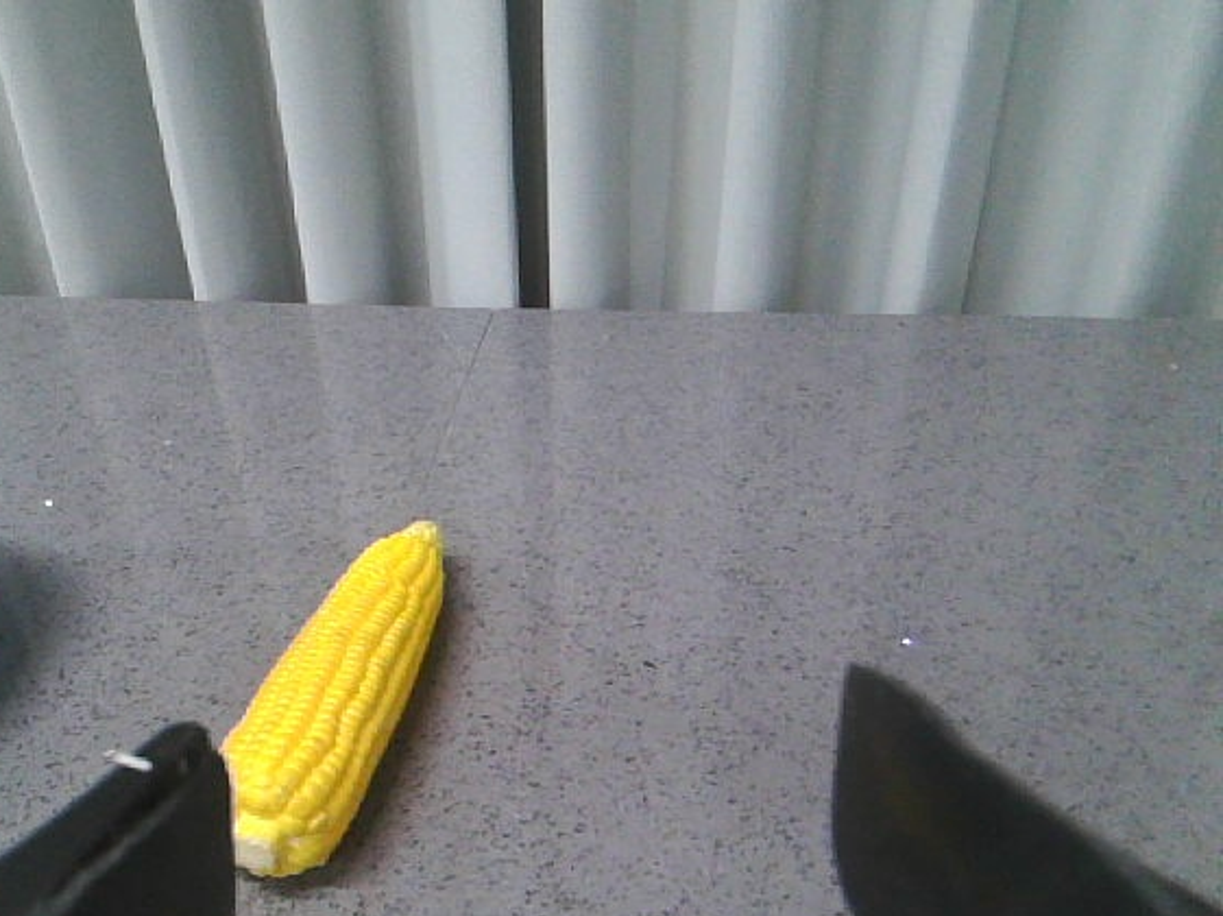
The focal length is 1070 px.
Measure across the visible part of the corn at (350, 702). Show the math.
Real size ≈ 4.7 cm
Edge pixels: (277, 662), (394, 726)
Size in pixels = √((394 - 277)² + (726 - 662)²) = 133 px
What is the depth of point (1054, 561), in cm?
48.7
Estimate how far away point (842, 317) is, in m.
0.72
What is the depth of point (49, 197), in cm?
76.2
